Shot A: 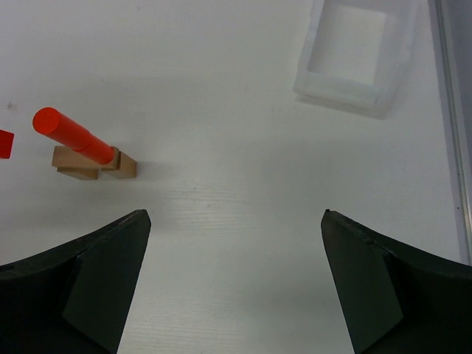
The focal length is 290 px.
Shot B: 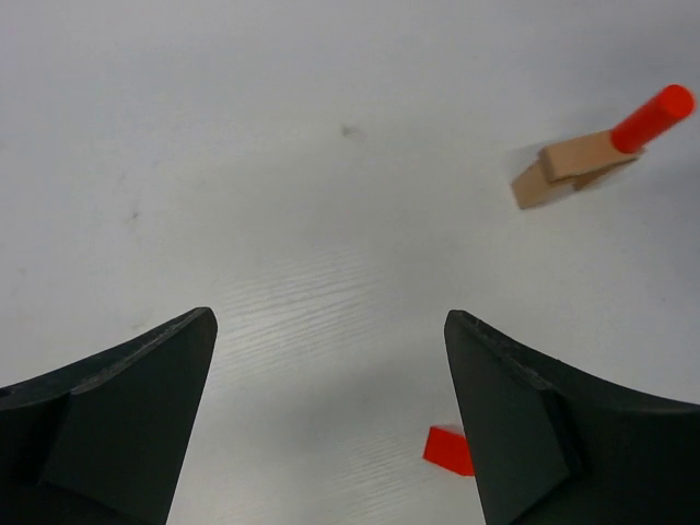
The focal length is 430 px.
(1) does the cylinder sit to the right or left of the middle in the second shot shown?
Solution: right
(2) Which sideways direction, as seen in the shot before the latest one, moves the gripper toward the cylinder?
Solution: left
